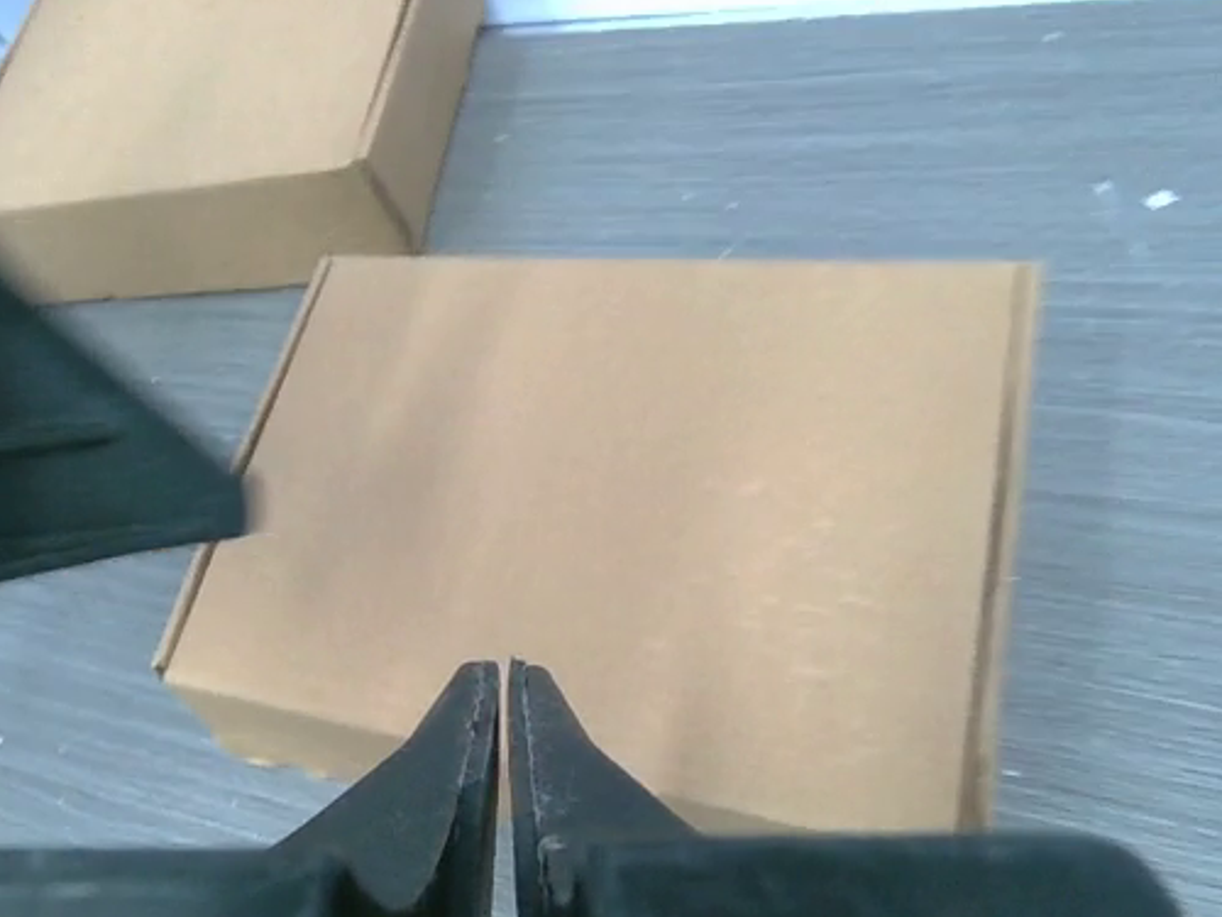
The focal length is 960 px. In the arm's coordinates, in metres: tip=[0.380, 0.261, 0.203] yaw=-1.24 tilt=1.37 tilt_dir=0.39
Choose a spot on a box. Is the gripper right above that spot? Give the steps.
Box: pixel (194, 125)
Where the gripper would land: (678, 879)
Offset right in the image ≈ -0.188 m
Offset up in the image ≈ 0.339 m
Image right, in the arm's axes = (cos(yaw), sin(yaw)) = (cos(-1.24), sin(-1.24)) = (0.325, -0.946)
Image up, in the arm's axes = (-sin(yaw), cos(yaw)) = (0.946, 0.325)
Move = offset right × image right + offset up × image up = -0.188 × (0.325, -0.946) + 0.339 × (0.946, 0.325) = (0.260, 0.288) m
Goal = tip + move = (0.380, 0.261) + (0.260, 0.288) = (0.640, 0.549) m
Distance to move = √(0.260² + 0.288²) = 0.388 m
Lined up (within 0.02 m)? 0.388 ≥ 0.02, so no
